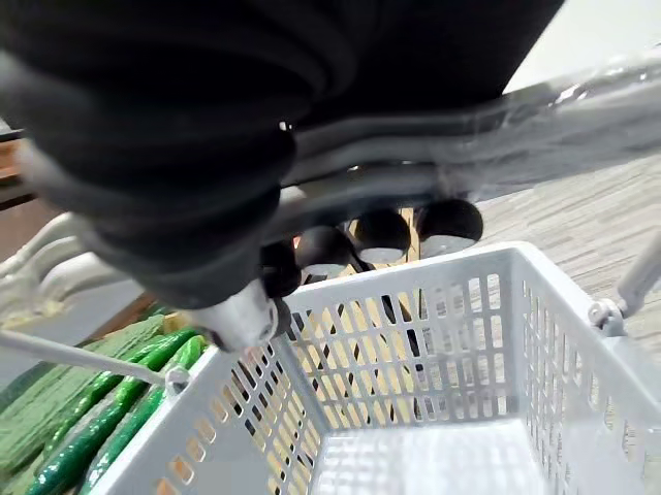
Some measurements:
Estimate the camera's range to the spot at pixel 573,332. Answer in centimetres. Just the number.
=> 15.7
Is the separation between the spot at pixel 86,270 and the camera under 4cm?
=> No.
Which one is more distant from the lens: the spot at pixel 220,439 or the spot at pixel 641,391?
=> spot at pixel 220,439
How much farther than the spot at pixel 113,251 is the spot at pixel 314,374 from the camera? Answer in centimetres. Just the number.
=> 28.5
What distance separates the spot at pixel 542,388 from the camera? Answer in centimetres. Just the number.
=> 23.3
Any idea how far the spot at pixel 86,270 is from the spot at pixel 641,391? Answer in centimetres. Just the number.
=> 18.1
